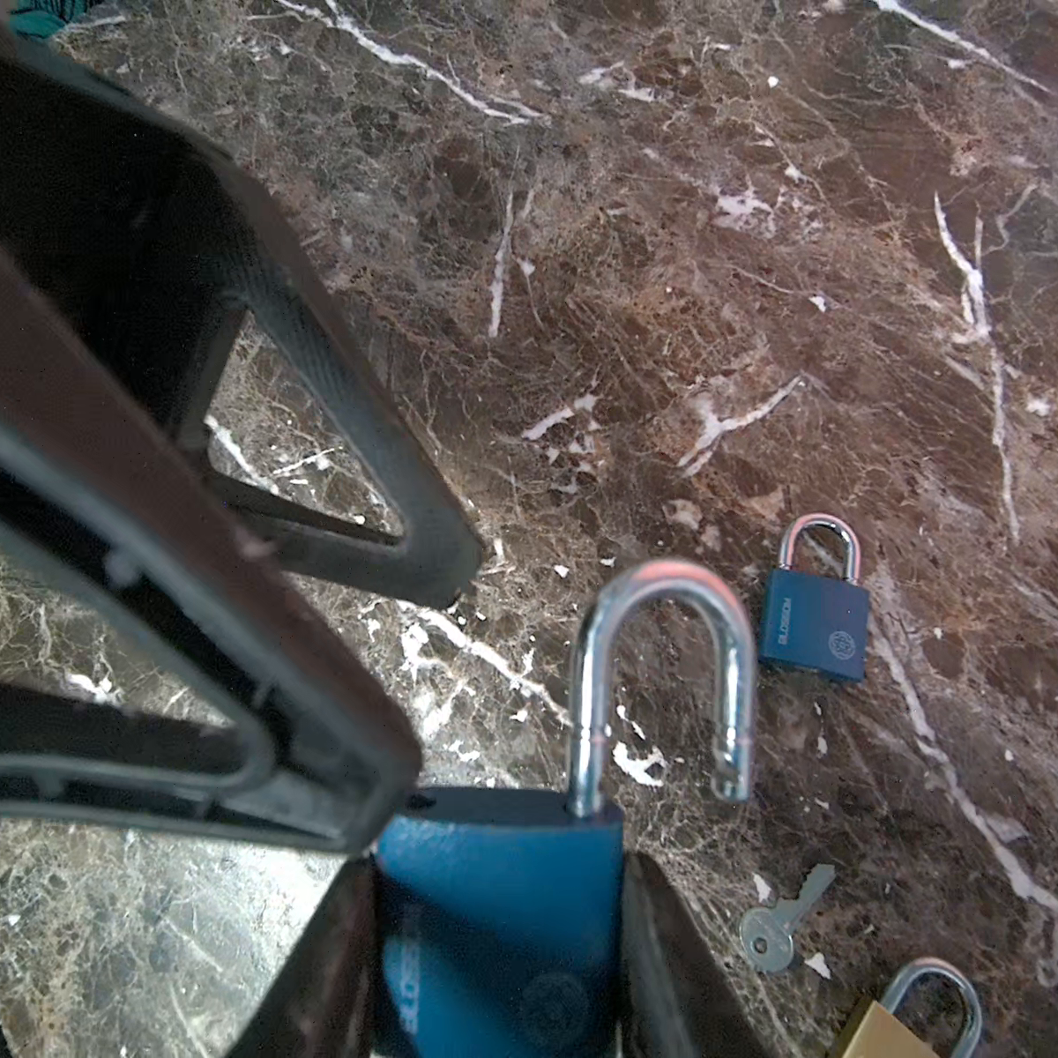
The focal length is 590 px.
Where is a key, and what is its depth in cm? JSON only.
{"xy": [770, 923], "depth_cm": 21.4}
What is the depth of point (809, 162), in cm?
30.9
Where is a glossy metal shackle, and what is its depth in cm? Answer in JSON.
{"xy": [669, 578], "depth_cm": 9.3}
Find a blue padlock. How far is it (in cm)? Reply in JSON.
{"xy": [816, 607], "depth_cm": 23.1}
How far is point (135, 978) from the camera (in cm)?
22.6
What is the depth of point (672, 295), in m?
0.293
